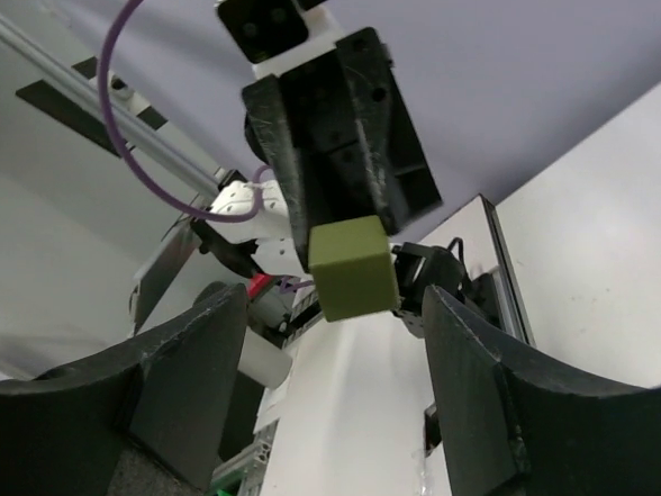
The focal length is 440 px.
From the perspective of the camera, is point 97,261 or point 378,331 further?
point 97,261

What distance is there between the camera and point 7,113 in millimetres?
2359

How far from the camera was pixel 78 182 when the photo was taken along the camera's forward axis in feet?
8.047

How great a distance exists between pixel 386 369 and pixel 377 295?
52.1cm

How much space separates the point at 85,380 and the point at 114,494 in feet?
0.069

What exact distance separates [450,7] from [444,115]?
15.2cm

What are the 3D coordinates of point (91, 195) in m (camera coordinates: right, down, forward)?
(-1.318, -0.293, 2.476)

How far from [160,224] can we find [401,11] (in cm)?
229.9

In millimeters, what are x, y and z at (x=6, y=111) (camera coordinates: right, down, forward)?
(-1702, -716, 2358)

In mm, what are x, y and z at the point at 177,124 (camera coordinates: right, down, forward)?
(-295, -238, 854)

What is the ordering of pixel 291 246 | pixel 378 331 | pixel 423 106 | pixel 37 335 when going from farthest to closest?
pixel 37 335 → pixel 378 331 → pixel 423 106 → pixel 291 246

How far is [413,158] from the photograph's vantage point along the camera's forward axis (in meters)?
0.231

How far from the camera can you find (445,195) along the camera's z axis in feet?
2.480

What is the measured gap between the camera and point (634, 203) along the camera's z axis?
0.465 metres

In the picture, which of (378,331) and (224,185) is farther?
(378,331)

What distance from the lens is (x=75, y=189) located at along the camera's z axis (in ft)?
8.026

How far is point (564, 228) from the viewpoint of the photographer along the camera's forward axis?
532 mm

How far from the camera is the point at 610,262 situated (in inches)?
17.47

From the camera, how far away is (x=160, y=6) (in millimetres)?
713

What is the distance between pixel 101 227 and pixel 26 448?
2.711 metres

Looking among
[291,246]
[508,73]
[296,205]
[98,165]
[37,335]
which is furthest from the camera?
[98,165]

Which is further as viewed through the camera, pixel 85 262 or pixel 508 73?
pixel 85 262

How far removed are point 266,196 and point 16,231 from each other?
2.387m
